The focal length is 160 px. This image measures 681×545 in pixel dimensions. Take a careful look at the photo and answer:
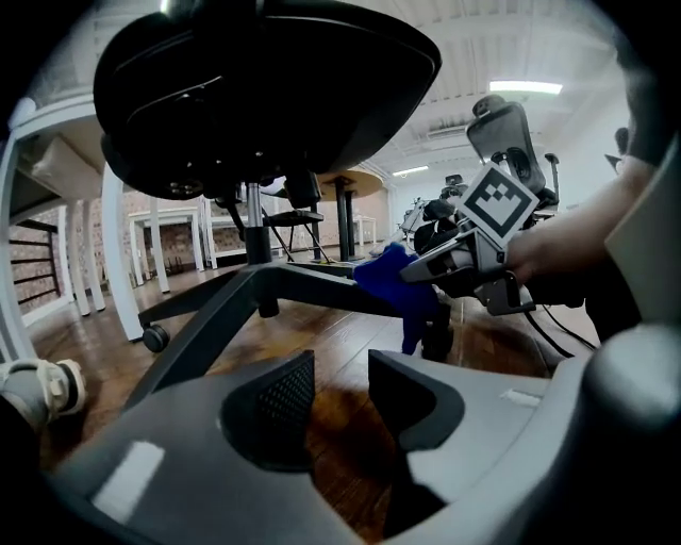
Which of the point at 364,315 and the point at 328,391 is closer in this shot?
the point at 328,391

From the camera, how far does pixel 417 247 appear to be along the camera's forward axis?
4.858 feet

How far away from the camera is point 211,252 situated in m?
1.576

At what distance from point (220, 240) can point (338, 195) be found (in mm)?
2015

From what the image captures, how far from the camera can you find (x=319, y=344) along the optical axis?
30.5 cm

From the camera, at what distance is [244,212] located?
2.377 metres

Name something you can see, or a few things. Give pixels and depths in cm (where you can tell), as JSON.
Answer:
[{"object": "central column", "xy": [256, 229], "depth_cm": 26.3}, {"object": "chair", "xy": [267, 97]}, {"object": "dark castor", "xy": [435, 342], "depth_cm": 21.7}]

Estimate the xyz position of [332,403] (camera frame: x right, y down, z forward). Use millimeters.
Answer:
(-10, 173, 174)

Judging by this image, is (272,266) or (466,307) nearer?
(272,266)

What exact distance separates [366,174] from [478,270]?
4.360 ft

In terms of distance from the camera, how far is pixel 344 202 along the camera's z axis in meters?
1.390

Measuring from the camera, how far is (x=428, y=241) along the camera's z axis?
4.573 feet

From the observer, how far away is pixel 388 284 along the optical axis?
23.1 cm

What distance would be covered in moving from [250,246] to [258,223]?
4.5 cm

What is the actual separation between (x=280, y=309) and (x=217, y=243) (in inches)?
95.06

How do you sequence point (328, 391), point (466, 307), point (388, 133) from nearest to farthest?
point (328, 391) → point (388, 133) → point (466, 307)

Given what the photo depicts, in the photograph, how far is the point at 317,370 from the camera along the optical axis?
0.236 meters

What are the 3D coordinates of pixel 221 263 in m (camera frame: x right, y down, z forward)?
(-1.717, -0.117, 2.016)
